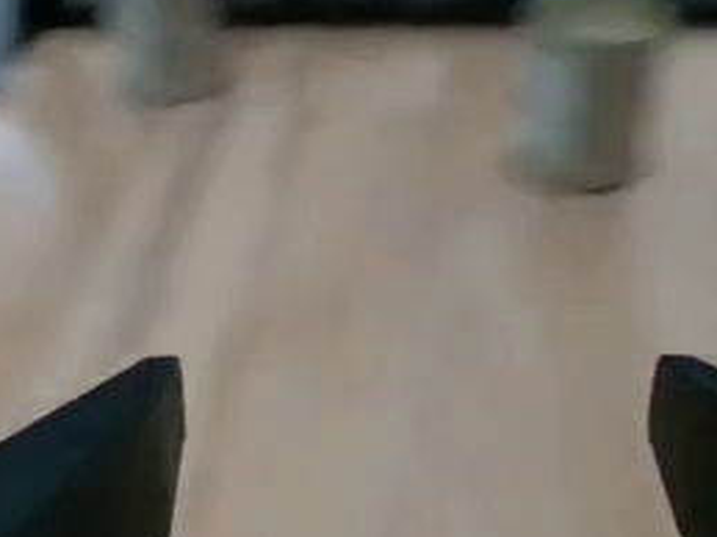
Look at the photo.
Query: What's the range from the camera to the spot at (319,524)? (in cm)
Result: It's about 34 centimetres away.
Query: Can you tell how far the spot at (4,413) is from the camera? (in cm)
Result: Roughly 38 centimetres from the viewpoint.
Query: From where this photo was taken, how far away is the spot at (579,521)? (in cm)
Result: 33 centimetres from the camera.
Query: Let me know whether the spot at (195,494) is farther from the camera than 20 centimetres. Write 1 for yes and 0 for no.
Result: 1
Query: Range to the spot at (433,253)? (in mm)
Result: Estimated at 468 millimetres.
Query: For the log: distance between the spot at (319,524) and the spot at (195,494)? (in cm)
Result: Approximately 5 centimetres.
